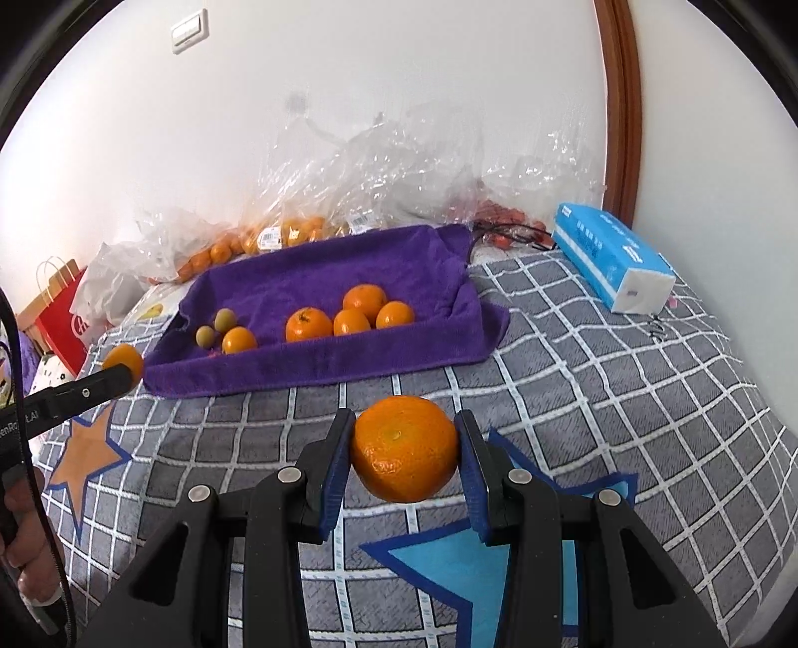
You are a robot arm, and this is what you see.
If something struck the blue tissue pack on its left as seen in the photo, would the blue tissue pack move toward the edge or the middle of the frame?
the edge

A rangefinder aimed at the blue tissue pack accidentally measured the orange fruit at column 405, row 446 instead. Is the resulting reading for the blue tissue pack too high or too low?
too low

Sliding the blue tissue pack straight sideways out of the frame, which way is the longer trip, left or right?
left

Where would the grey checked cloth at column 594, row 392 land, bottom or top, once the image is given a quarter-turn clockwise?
bottom

